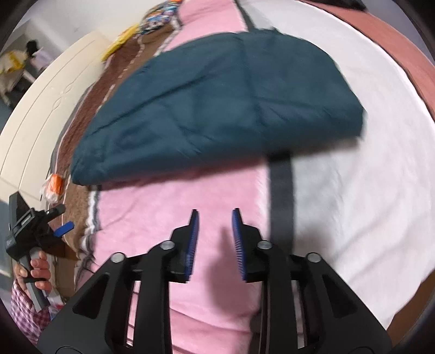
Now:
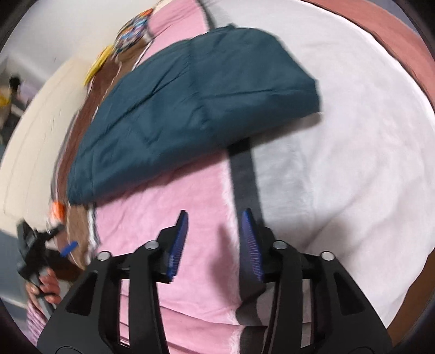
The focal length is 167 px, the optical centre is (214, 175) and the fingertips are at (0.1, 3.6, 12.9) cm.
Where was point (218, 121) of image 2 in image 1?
[272, 127]
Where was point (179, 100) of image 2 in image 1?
[229, 95]
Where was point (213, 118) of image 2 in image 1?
[268, 123]
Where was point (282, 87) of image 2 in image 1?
[336, 108]
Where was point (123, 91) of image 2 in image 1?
[154, 73]
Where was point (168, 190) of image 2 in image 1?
[195, 187]
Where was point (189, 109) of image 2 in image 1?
[241, 107]
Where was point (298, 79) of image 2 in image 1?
[350, 104]
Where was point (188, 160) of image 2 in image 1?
[225, 159]
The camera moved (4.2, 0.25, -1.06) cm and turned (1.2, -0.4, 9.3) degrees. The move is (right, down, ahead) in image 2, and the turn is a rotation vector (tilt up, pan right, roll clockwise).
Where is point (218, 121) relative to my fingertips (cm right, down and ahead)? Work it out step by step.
Same point in image 1: (272, 127)
Lens distortion: small
With the camera's turn undone = (272, 127) rotated by (-1.2, 0.4, -9.3) degrees = (265, 122)
Disparity in x = 265 - 218 = 47 px
Pixels from centre = 265 - 214 = 51 px
Depth = (focal length × move right - pixels from centre × move ahead) / disparity = (167 × 4.2 - 51 × (-1.06)) / 47 = (701.4 - (-54.06)) / 47 = 755.46 / 47 = 16.1 cm
Right of the camera ≈ 0.3 cm
Down from the camera ≈ -5.4 cm
Offset = (right, down, depth) - fingertips = (0.3, -5.4, 16.1) - (0.1, 3.6, 12.9) = (0.2, -9.0, 3.2) cm
If I closed now, would that point be between the fingertips? no
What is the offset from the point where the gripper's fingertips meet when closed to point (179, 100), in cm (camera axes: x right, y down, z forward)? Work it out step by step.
Same point in image 1: (229, 95)
Lens distortion: too large to triangulate
Depth by eye ≈ 16.5 cm
Right of the camera ≈ -3.8 cm
Down from the camera ≈ -8.1 cm
Offset = (right, down, depth) - fingertips = (-3.8, -8.1, 16.5) - (0.1, 3.6, 12.9) = (-3.9, -11.7, 3.6) cm
If I closed now, would that point be between the fingertips? no
